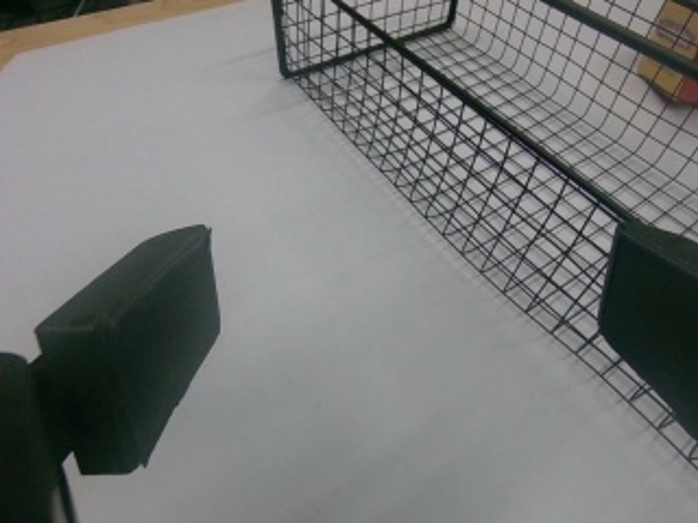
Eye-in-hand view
The range from the camera to the surface at (350, 35) is 0.34 m.
distance from the surface at (241, 489) to the surface at (145, 208) is roughly 0.15 m
The surface at (350, 35) and the surface at (184, 445) sit about 0.29 m from each other.
The distance between the lens and the surface at (42, 79) is 0.31 m.
The surface at (145, 208) and the surface at (184, 445) differ in depth, and the closer of them is the surface at (184, 445).
Between the surface at (269, 473) and the surface at (175, 153), the nearer to the camera turns out to be the surface at (269, 473).
